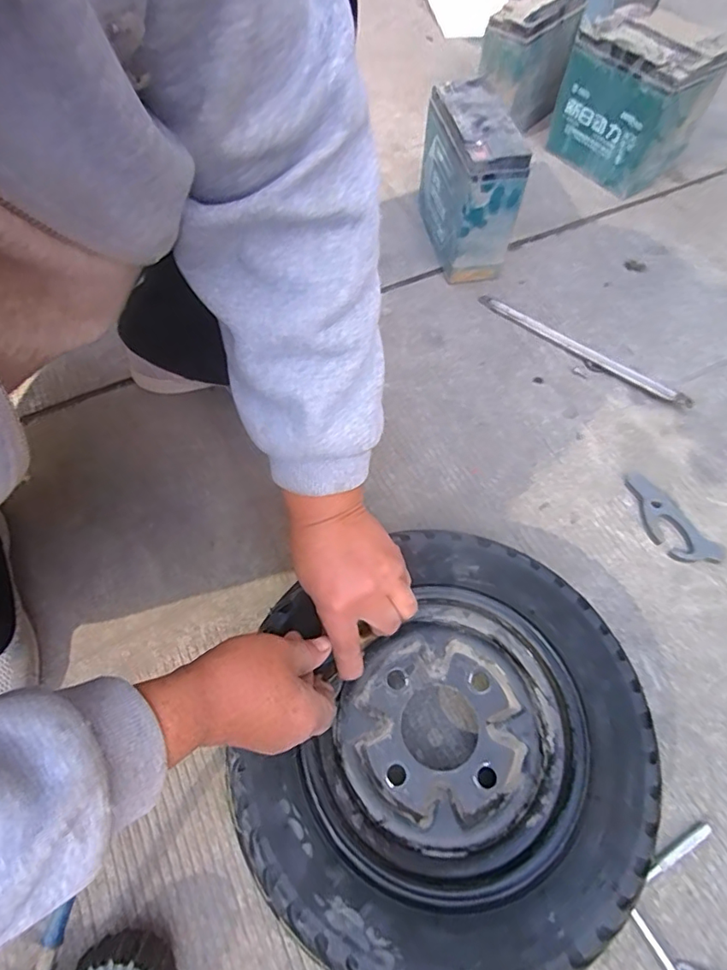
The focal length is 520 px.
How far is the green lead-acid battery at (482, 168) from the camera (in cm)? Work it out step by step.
Edges: (481, 77), (457, 283)
True size across the line of sight ≈ 27.5 cm
Apparent size = √((481 - 457)² + (283 - 77)²) = 207 px
Distance from the camera = focal length · true size / apparent size = 520 · 27.5 / 207 = 69.1 cm
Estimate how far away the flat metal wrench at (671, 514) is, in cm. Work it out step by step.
Edges: (625, 475), (718, 564)
True size across the line of sight ≈ 13.7 cm
Apparent size = √((718 - 625)² + (564 - 475)²) = 129 px
Distance from the camera = focal length · true size / apparent size = 520 · 13.7 / 129 = 55.2 cm
